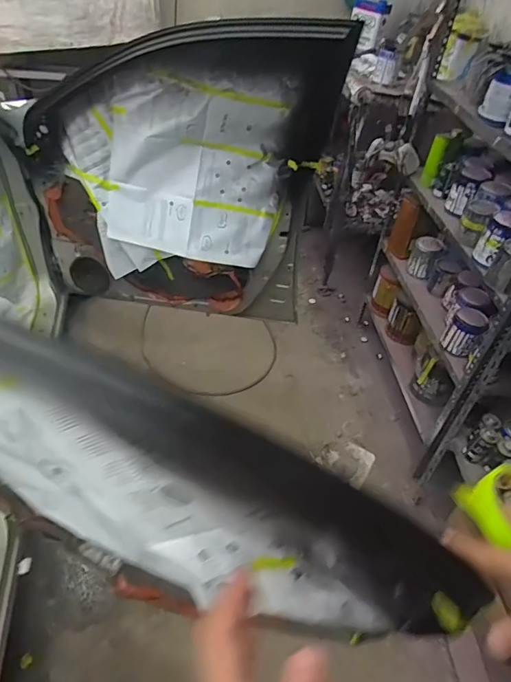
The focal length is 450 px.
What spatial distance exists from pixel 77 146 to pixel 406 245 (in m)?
1.21

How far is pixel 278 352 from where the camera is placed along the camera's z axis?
86.06 inches

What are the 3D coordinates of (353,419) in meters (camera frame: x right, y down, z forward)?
(0.411, 0.330, 1.891)

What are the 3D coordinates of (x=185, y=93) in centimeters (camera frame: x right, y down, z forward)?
(-19.0, -66.7, 121.3)

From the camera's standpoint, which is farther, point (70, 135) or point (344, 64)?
point (70, 135)

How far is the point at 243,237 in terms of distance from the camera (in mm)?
1535

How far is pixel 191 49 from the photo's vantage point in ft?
3.73

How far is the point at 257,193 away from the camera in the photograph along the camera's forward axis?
145.3cm

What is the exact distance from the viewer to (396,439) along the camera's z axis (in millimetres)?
1830

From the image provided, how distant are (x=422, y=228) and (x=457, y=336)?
0.45m

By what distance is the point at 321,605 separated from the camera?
1.724 feet

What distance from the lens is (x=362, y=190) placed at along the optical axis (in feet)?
7.61

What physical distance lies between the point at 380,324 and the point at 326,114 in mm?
1007

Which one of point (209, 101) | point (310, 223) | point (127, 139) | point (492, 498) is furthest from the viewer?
point (310, 223)

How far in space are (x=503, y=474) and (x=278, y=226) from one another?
1233mm

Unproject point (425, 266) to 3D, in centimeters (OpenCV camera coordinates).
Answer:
(62.7, -27.5, 166.0)

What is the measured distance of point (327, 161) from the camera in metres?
2.42

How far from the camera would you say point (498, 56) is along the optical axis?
1097 mm

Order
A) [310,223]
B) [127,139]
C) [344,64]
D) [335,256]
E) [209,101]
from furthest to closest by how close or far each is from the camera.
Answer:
1. [310,223]
2. [335,256]
3. [127,139]
4. [209,101]
5. [344,64]

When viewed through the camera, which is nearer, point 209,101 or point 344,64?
point 344,64

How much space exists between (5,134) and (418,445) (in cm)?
188.0

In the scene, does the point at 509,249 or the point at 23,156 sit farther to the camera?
the point at 23,156

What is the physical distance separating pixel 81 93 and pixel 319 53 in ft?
2.24
